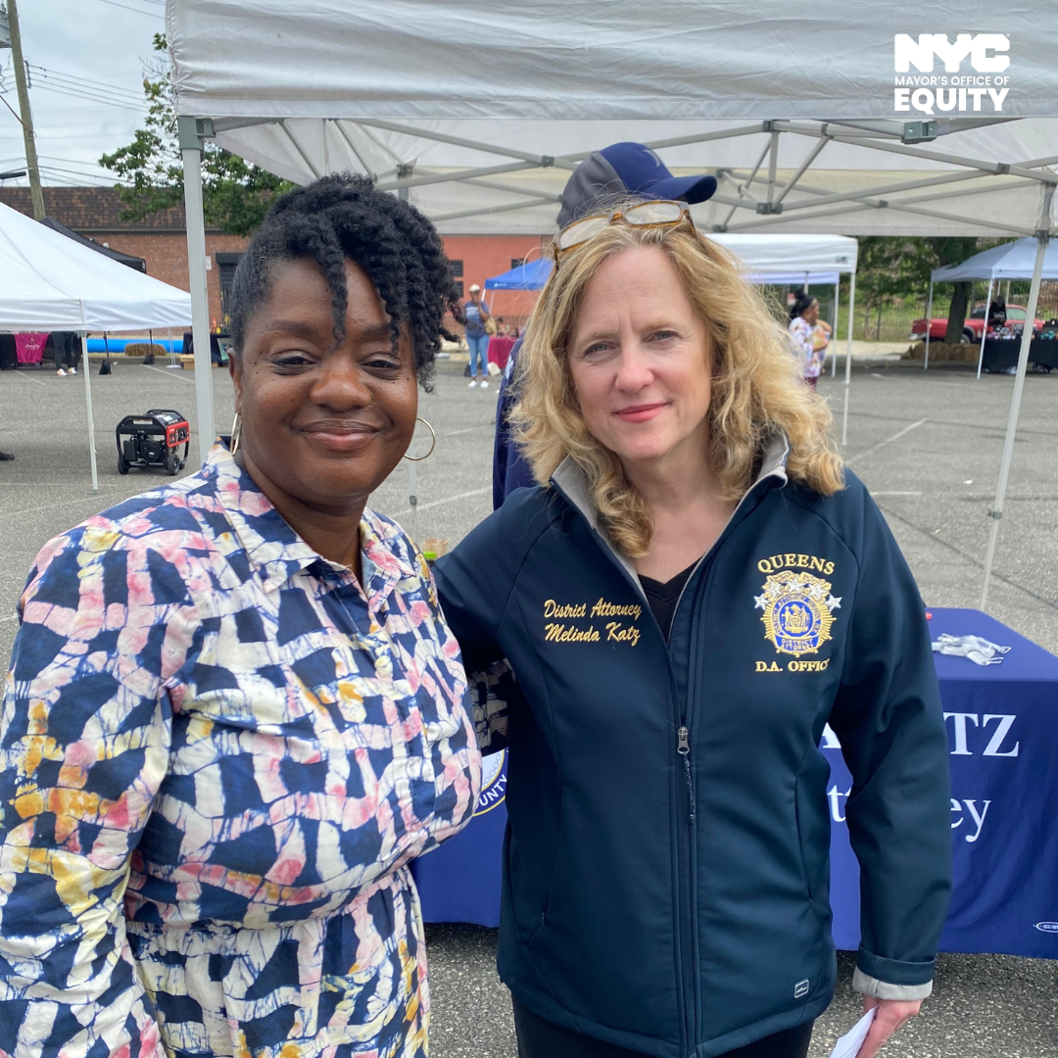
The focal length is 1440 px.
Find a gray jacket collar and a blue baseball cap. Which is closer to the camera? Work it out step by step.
Gray jacket collar: at (587, 507), depth ≈ 195.1 cm
Blue baseball cap: at (626, 181), depth ≈ 241.4 cm
Comparison: 195.1 < 241.4
Answer: gray jacket collar
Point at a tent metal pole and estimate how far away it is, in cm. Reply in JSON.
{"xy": [1016, 405], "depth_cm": 392.1}
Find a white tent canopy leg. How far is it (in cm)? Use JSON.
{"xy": [198, 279], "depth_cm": 289.9}
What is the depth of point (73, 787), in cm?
158.6
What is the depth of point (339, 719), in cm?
169.0
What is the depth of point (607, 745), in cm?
189.2
